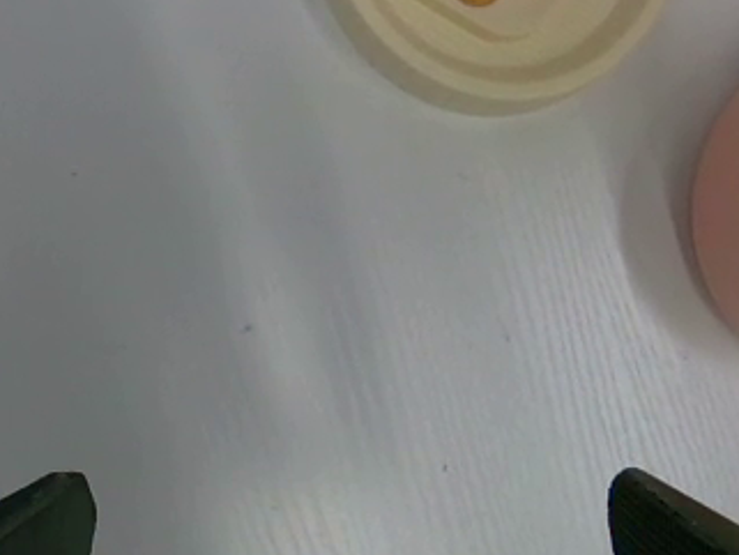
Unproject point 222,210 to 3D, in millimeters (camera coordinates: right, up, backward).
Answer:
(-46, 20, -283)

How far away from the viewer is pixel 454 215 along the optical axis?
0.297m

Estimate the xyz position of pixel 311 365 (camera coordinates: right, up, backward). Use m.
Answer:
(-0.019, -0.028, -0.285)

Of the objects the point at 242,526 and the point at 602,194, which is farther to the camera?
the point at 602,194

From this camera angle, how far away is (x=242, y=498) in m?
0.279

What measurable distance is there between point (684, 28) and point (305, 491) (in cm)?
20.0

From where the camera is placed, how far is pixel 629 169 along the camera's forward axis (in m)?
0.310

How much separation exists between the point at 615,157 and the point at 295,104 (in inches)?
4.26

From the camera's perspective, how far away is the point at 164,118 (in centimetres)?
28.1

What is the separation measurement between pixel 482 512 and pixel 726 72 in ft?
0.561

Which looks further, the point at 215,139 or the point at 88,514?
the point at 215,139

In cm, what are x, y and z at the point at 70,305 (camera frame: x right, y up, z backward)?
(-9.2, -0.9, -27.2)

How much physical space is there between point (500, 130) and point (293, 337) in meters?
0.096

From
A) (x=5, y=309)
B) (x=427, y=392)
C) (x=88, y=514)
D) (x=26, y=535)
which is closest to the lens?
(x=26, y=535)

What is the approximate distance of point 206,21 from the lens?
28.5 cm

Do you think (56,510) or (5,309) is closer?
(56,510)

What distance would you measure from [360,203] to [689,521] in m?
0.190

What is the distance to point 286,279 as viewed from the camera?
28.5 centimetres

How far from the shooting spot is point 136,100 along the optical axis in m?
0.279

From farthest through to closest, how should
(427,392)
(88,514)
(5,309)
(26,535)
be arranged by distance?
(427,392) → (5,309) → (88,514) → (26,535)

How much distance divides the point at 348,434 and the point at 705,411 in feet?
0.413

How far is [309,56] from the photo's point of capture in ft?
0.953

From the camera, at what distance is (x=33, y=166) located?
27.3cm
